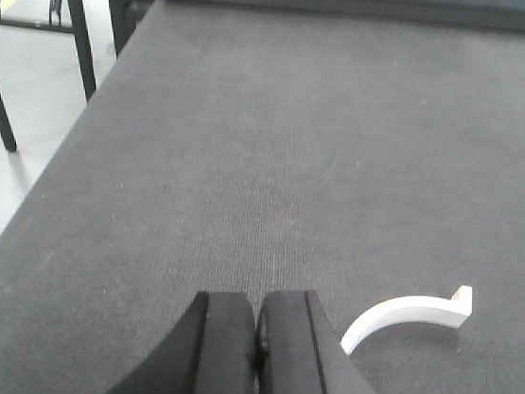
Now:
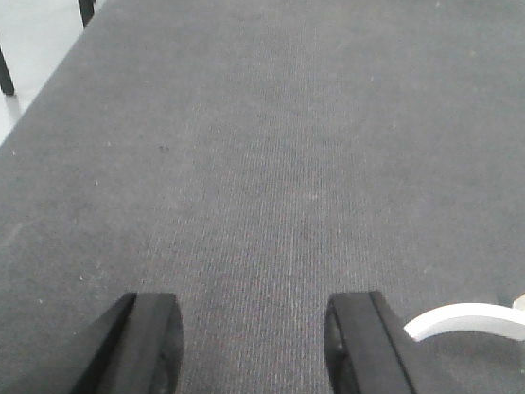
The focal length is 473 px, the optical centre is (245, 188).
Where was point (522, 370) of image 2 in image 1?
[458, 350]
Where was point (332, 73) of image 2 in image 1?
[305, 122]
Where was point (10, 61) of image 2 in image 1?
[13, 120]
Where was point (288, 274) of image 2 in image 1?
[272, 283]
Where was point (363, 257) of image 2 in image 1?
[332, 268]
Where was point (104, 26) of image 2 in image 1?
[112, 90]
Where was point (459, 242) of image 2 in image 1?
[410, 254]
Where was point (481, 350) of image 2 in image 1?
[427, 336]
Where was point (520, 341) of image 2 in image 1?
[457, 328]
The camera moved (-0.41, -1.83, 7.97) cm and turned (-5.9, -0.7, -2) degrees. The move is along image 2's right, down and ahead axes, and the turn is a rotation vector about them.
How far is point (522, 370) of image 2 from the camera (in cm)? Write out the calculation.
Same point in image 1: (458, 350)
Lens distortion: small
With the camera's turn undone = (458, 350) rotated by (5.9, 0.7, 2) degrees = (454, 305)
Shift in x = 454 - 522 = -68 px
Pixels from centre = 454 - 245 = 209 px
Depth = (focal length * move right - pixels from centre * move ahead) / shift = (473 * (-0.41) - 209 * 7.97) / (-68) = (-193.93 - 1665.73) / (-68) = -1859.66 / (-68) = 27.3 cm
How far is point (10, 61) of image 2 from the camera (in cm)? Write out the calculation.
Same point in image 1: (13, 120)
Lens distortion: small
With the camera's turn undone = (13, 120) rotated by (5.9, 0.7, 2) degrees = (19, 62)
Shift in x = 19 - 10 = 9 px, too small to triangulate
Depth by eye ~ 187.2 cm
